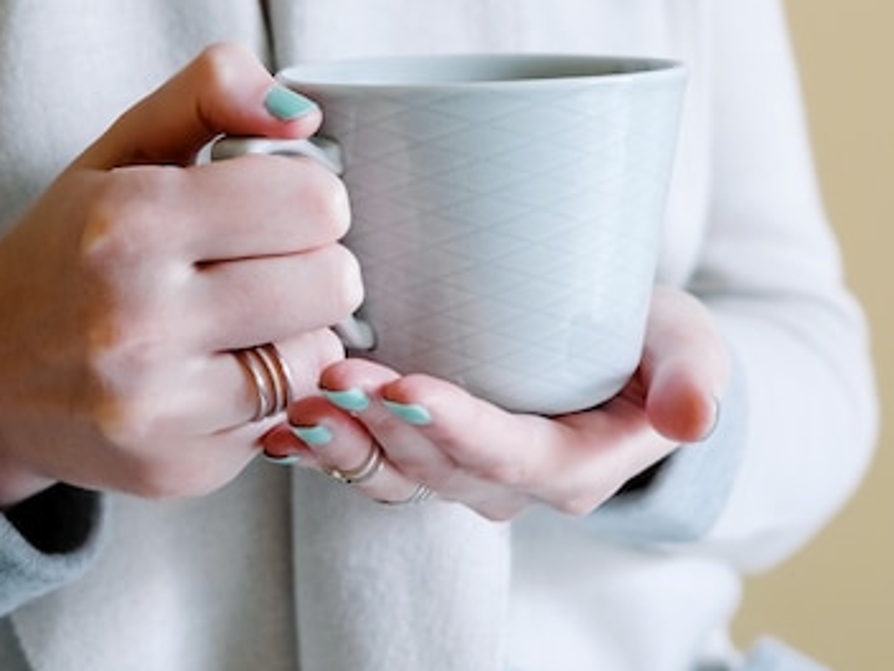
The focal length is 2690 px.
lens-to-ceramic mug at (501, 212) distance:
24.8 inches
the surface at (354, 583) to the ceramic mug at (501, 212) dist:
7.4 inches
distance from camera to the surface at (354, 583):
30.8 inches
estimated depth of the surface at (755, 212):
36.7 inches
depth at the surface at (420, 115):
24.4 inches
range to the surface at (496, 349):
25.6 inches
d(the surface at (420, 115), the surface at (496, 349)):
2.6 inches
